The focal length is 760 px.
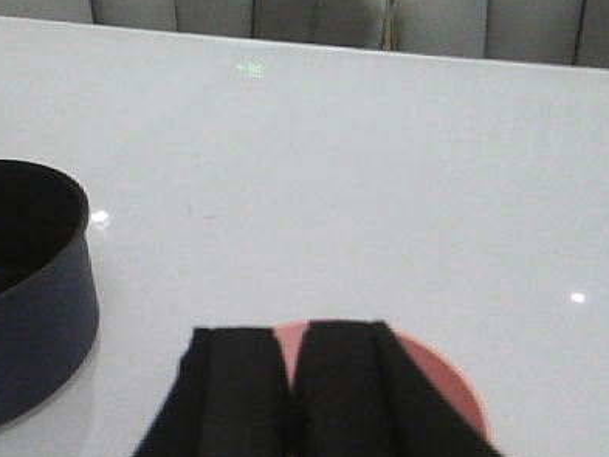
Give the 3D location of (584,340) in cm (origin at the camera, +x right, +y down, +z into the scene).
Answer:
(16.6, 6.5, 46.8)

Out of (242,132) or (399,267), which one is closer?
(399,267)

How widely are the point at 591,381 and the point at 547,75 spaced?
0.462 meters

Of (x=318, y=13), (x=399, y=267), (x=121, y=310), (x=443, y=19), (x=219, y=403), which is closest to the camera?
(x=219, y=403)

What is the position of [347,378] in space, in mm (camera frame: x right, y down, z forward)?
(6, 20, 104)

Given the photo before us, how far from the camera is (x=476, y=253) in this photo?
546 mm

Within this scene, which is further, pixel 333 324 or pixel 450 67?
pixel 450 67

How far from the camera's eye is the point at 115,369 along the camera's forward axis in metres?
0.450

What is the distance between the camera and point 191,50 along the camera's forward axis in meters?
0.922

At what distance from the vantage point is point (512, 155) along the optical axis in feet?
2.190

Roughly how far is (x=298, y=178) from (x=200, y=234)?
0.366 ft

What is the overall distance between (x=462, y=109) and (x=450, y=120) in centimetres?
2.9

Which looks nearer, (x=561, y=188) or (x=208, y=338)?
(x=208, y=338)

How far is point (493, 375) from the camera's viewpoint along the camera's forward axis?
1.457ft

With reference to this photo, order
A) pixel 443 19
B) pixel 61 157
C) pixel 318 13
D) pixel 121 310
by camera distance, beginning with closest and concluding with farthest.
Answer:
pixel 121 310 → pixel 61 157 → pixel 443 19 → pixel 318 13

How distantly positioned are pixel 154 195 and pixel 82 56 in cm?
37.3

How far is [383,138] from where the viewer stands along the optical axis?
70.3 cm

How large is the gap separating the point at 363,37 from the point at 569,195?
548 millimetres

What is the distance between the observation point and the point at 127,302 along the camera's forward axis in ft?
1.654

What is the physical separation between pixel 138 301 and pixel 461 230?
0.239m

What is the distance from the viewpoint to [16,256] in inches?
20.63

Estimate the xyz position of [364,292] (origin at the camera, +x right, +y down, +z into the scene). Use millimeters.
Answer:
(40, 42, 511)

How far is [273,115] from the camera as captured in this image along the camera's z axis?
2.469ft
